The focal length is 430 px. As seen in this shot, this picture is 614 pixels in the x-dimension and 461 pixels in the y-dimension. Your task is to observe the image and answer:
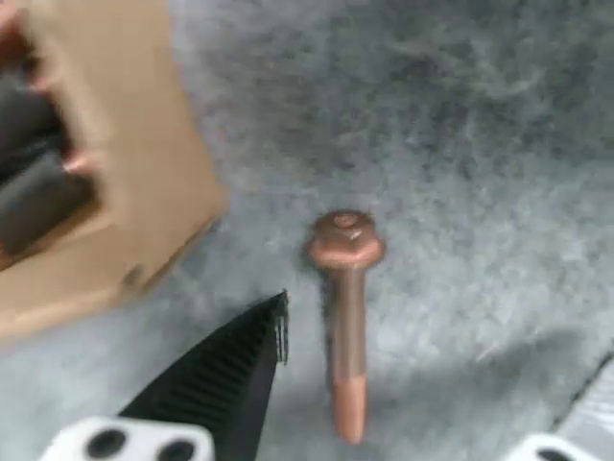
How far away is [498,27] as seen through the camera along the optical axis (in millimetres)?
106

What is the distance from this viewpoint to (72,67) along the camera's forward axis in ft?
0.248

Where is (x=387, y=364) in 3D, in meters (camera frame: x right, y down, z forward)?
(0.026, 0.045, 0.145)

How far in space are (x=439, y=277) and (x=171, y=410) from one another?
84mm

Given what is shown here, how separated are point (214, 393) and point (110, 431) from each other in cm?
2.2

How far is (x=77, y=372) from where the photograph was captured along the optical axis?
6.51 inches

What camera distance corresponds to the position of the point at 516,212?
0.121 m

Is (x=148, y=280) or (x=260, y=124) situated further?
(x=260, y=124)

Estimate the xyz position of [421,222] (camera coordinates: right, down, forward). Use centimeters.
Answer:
(3.3, -0.2, 12.6)

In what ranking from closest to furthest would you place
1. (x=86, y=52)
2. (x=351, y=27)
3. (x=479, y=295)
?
(x=86, y=52)
(x=351, y=27)
(x=479, y=295)

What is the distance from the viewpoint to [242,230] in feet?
0.441

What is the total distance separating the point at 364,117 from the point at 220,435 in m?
0.084

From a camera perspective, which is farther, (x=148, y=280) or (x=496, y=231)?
(x=496, y=231)

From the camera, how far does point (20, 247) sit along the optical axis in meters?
0.127

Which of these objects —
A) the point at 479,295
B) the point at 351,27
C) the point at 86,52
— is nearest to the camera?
the point at 86,52

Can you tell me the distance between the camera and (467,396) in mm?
145

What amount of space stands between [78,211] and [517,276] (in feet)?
0.422

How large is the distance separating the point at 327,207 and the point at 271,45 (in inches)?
1.84

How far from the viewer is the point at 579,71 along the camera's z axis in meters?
0.106

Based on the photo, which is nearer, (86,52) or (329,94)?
(86,52)

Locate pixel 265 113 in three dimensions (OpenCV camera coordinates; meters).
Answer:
(-0.012, -0.033, 0.121)

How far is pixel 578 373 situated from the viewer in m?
0.136

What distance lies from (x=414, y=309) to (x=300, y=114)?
69 millimetres
